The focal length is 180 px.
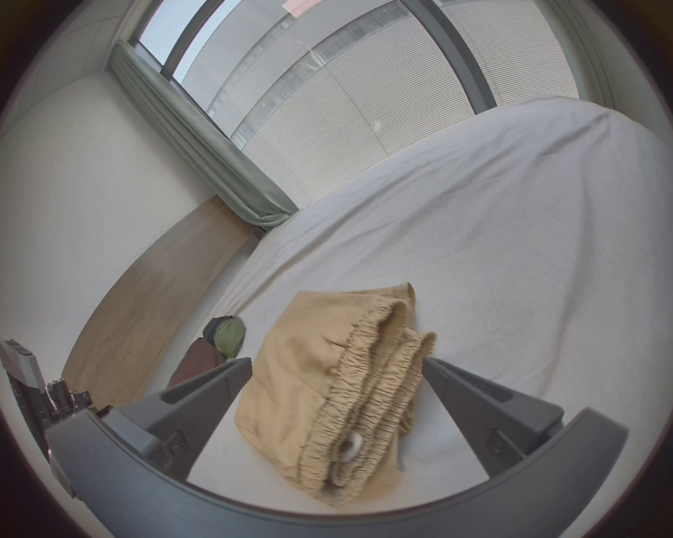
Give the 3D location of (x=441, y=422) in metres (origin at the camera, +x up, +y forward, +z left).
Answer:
(-0.122, 0.105, -0.083)

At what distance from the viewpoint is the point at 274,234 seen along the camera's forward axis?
1.086 m

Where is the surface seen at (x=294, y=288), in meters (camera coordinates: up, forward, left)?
(-0.045, 0.419, 0.098)

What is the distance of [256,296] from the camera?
0.547m

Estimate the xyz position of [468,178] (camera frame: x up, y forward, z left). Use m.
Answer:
(0.176, 0.283, -0.257)

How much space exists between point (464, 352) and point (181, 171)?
1621 millimetres

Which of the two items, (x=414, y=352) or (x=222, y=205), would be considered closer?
(x=414, y=352)

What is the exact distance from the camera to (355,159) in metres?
0.956

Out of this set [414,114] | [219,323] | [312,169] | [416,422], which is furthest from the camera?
[312,169]

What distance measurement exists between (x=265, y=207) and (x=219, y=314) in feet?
2.527

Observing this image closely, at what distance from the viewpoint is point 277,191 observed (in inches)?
44.46

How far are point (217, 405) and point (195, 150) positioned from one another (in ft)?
4.727

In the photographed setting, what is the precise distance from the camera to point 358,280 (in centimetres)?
29.5

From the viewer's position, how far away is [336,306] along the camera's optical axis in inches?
9.21

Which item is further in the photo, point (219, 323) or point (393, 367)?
point (219, 323)

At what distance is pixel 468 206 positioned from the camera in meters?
0.240

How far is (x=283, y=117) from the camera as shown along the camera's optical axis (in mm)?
848

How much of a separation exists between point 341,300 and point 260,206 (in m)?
1.135

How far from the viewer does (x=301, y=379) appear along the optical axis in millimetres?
161

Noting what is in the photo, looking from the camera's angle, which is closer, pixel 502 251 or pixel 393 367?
pixel 393 367

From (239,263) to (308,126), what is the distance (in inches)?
38.12

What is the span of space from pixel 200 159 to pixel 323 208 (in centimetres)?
94.9

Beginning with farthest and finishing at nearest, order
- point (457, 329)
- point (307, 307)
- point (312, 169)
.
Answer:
point (312, 169), point (307, 307), point (457, 329)
